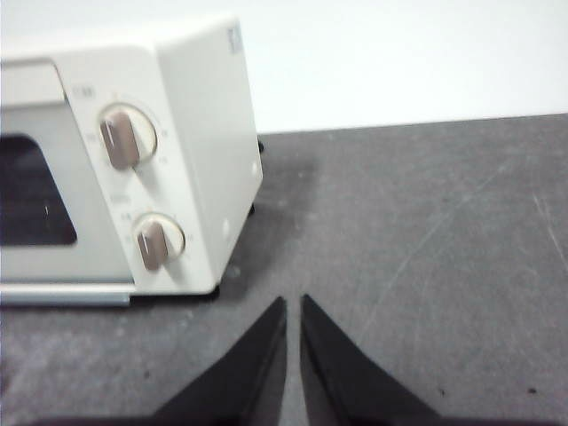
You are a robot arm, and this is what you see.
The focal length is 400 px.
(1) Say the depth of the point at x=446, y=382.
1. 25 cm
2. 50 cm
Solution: 1. 25 cm
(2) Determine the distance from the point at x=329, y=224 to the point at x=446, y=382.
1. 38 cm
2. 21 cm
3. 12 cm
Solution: 2. 21 cm
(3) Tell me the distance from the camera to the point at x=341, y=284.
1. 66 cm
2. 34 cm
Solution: 2. 34 cm
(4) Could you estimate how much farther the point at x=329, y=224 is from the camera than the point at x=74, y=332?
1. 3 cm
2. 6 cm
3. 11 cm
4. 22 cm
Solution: 3. 11 cm
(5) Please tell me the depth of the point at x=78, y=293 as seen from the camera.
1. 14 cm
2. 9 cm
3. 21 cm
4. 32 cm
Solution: 4. 32 cm
